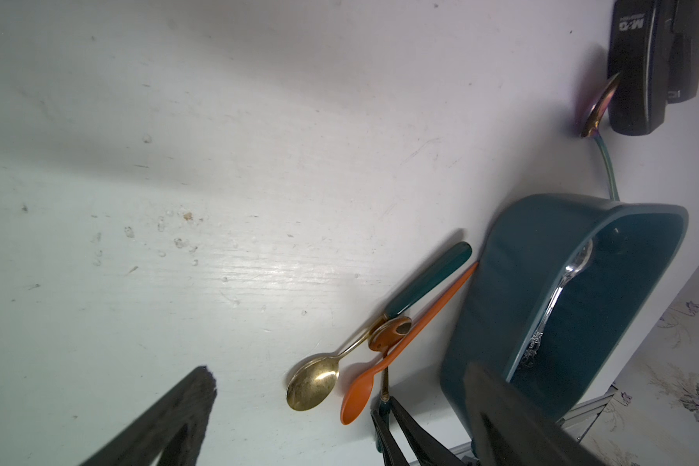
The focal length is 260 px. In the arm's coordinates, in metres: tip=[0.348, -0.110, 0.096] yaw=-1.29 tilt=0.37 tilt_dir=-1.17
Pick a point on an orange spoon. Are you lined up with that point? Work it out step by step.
Orange spoon: at (360, 390)
Going straight down, the gripper lands at: (295, 258)
Gap right in the picture: about 0.049 m
Gap up in the picture: about -0.143 m
Picture right, in the arm's axes = (cos(yaw), sin(yaw)) = (cos(-1.29), sin(-1.29)) = (0.277, -0.961)
Picture up, in the arm's axes = (-sin(yaw), cos(yaw)) = (0.961, 0.277)
Move = gap right * picture right + gap up * picture up = 0.049 * (0.277, -0.961) + (-0.143) * (0.961, 0.277) = (-0.124, -0.087) m
New position = tip + move = (0.348, -0.110) + (-0.124, -0.087) = (0.224, -0.197) m
Length of the move = sqrt((-0.124)^2 + (-0.087)^2) = 0.151 m
Lined up (within 0.02 m)? 0.151 >= 0.02, so no
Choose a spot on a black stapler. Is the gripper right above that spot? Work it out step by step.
Black stapler: at (641, 36)
Going straight down, the gripper lands at: (295, 258)
Gap right in the picture: about 0.238 m
Gap up in the picture: about 0.122 m
Picture right, in the arm's axes = (cos(yaw), sin(yaw)) = (cos(-1.29), sin(-1.29)) = (0.277, -0.961)
Picture up, in the arm's axes = (-sin(yaw), cos(yaw)) = (0.961, 0.277)
Move = gap right * picture right + gap up * picture up = 0.238 * (0.277, -0.961) + 0.122 * (0.961, 0.277) = (0.183, -0.195) m
New position = tip + move = (0.348, -0.110) + (0.183, -0.195) = (0.531, -0.305) m
Length of the move = sqrt(0.183^2 + (-0.195)^2) = 0.267 m
Lined up (within 0.02 m)? 0.267 >= 0.02, so no
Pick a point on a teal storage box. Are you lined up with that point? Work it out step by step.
Teal storage box: at (547, 225)
Going straight down, the gripper lands at: (295, 258)
Gap right in the picture: about 0.176 m
Gap up in the picture: about 0.008 m
Picture right, in the arm's axes = (cos(yaw), sin(yaw)) = (cos(-1.29), sin(-1.29)) = (0.277, -0.961)
Picture up, in the arm's axes = (-sin(yaw), cos(yaw)) = (0.961, 0.277)
Move = gap right * picture right + gap up * picture up = 0.176 * (0.277, -0.961) + 0.008 * (0.961, 0.277) = (0.056, -0.167) m
New position = tip + move = (0.348, -0.110) + (0.056, -0.167) = (0.404, -0.277) m
Length of the move = sqrt(0.056^2 + (-0.167)^2) = 0.176 m
Lined up (within 0.02 m)? 0.176 >= 0.02, so no
